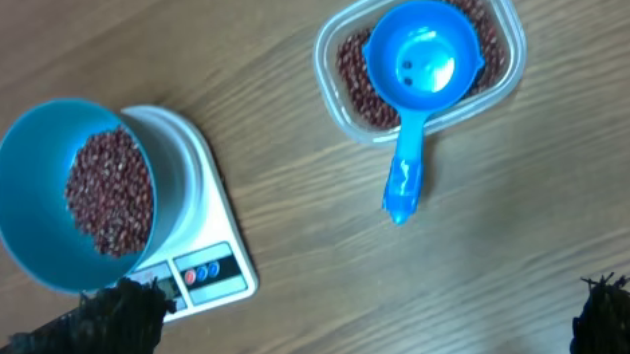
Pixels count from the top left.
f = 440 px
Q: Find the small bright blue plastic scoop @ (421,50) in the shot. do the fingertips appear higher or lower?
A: The fingertips are lower in the shot.
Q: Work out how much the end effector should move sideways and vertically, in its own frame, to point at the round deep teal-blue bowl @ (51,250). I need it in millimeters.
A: Move the gripper 303 mm to the left and 184 mm down.
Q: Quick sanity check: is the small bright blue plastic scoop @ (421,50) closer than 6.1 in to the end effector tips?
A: no
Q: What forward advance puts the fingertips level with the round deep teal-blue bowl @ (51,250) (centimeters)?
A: Approx. 25.2 cm.
